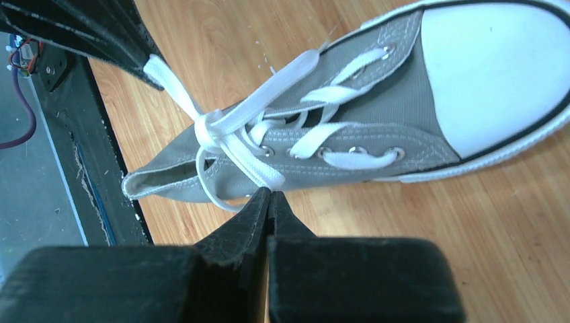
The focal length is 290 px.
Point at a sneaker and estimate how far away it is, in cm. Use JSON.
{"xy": [409, 104], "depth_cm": 13.0}
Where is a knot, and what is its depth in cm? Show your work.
Position in the image: (208, 139)
Opposite edges: (208, 151), (209, 112)
Apparent size = √((209 - 208)² + (151 - 112)²) = 39 px
True size ≈ 2.0 cm
Depth = focal length × true size / apparent size = 290 × 2.0 / 39 = 14.9 cm
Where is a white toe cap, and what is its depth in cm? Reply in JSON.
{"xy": [495, 45], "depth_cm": 11.4}
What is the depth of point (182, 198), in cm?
19.9
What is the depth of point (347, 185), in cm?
19.6
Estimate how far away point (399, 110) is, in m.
0.133
